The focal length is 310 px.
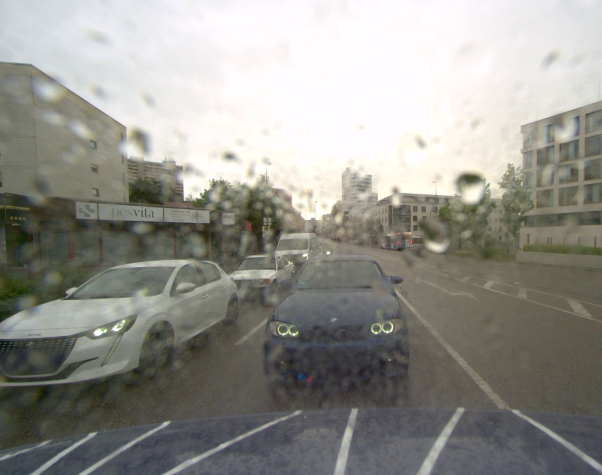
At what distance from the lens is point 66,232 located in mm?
17803

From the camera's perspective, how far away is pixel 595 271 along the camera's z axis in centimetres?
1348

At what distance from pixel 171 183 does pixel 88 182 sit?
4152 centimetres

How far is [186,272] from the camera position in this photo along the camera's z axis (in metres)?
5.82

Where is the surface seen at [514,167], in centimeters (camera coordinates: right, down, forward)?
(1621, -534, 2139)

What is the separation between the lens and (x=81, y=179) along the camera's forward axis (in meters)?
38.8

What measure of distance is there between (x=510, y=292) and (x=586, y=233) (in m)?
43.4

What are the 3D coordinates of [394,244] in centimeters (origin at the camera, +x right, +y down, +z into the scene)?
(1784, 139, 5627)

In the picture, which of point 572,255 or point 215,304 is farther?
point 572,255

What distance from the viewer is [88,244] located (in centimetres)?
1855

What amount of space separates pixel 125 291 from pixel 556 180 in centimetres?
5500

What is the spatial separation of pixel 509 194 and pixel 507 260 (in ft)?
16.2

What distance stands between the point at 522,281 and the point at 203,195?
4151cm

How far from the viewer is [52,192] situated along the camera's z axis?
113ft

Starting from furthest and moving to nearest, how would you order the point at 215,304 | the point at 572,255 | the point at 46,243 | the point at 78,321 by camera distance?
the point at 46,243 > the point at 572,255 > the point at 215,304 > the point at 78,321

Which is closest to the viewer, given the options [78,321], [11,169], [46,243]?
[78,321]

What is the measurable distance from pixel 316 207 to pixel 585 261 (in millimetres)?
53149

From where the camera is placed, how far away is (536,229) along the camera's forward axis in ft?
144

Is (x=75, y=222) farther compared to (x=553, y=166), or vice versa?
(x=553, y=166)

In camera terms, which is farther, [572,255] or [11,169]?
[11,169]

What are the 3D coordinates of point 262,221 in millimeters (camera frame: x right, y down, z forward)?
(-4433, -2006, 42355)

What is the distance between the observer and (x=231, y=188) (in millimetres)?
47894

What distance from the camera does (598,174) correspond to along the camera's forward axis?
36.4m
